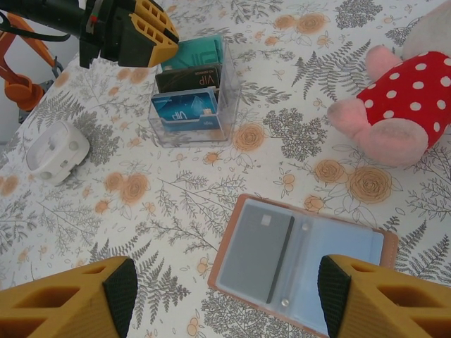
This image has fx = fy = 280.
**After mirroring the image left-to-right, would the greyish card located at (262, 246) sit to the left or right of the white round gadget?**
left

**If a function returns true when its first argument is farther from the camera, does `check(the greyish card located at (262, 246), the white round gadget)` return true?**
no

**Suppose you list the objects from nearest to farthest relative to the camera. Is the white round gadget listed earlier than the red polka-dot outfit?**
no

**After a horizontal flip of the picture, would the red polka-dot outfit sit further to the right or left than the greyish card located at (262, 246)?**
left

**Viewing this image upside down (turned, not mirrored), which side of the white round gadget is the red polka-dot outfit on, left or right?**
left

